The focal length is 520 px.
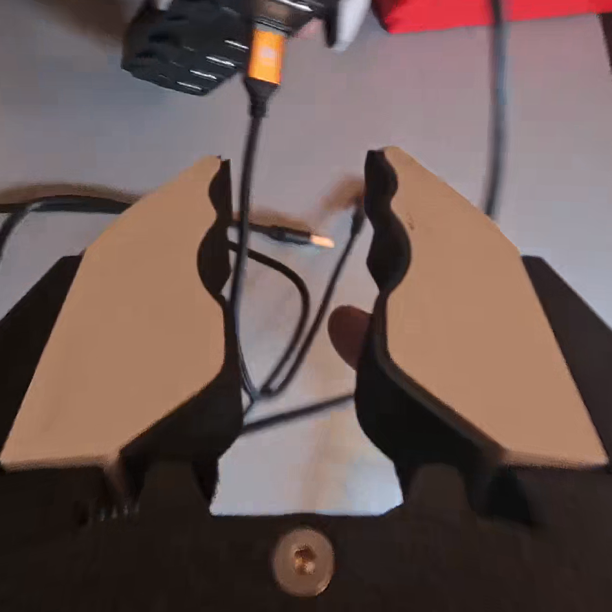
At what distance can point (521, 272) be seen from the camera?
90 mm

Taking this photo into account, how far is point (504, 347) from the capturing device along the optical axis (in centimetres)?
7.9

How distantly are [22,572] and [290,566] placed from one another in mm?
25

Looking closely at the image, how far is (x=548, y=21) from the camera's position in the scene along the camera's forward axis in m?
0.391

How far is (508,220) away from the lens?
354 millimetres

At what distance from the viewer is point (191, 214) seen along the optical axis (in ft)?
0.336

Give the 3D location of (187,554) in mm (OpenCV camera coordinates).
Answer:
(-11, 22, 56)

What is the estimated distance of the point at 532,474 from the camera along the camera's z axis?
0.218 feet

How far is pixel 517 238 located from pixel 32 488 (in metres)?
0.347

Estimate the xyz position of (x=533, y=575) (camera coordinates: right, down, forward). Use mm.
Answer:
(21, 23, 55)

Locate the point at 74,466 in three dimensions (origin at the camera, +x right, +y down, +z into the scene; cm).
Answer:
(-2.7, 1.7, 6.7)

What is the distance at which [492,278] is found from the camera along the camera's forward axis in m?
0.089

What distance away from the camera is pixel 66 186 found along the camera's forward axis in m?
0.266

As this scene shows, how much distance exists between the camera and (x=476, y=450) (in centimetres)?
6.9
